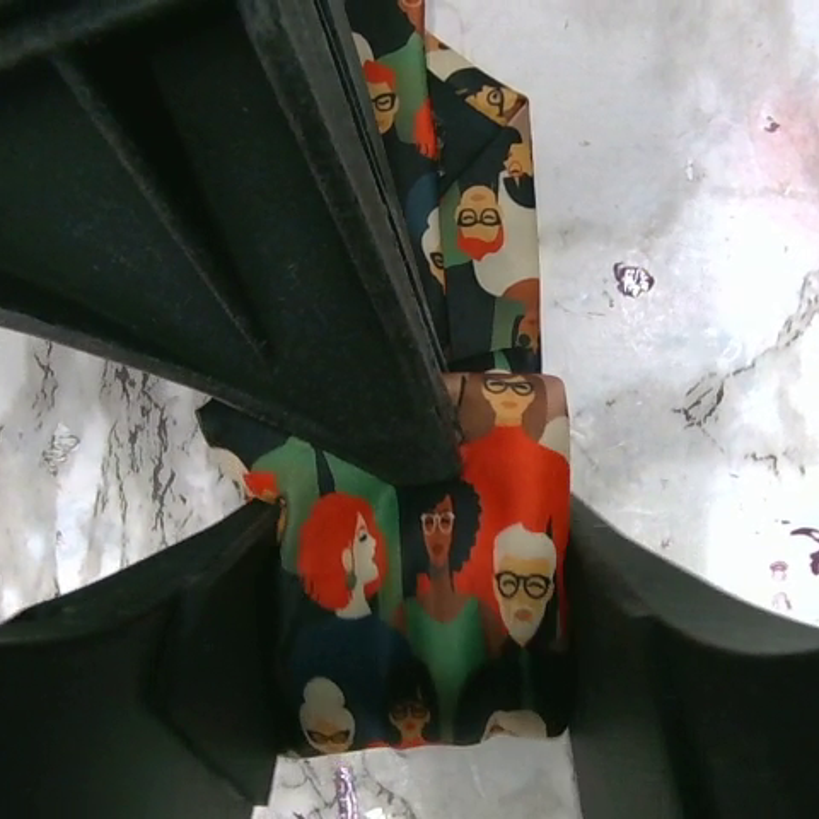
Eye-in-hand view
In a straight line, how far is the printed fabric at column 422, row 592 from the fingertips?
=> about 4.1 cm
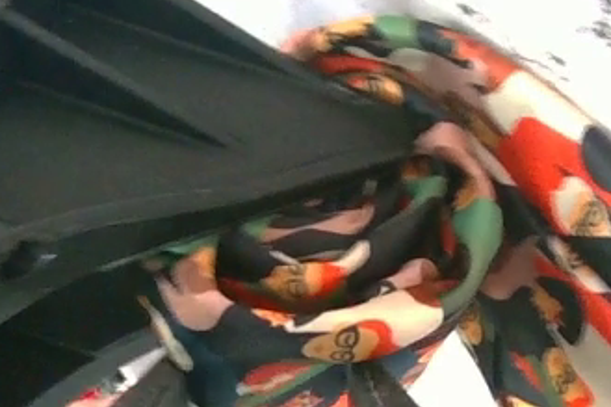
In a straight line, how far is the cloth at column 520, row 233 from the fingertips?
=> about 5.7 cm
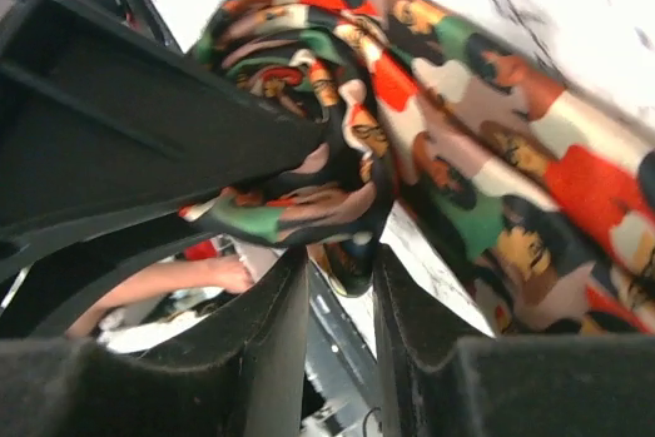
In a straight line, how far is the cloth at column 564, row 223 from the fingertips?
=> about 7.6 cm
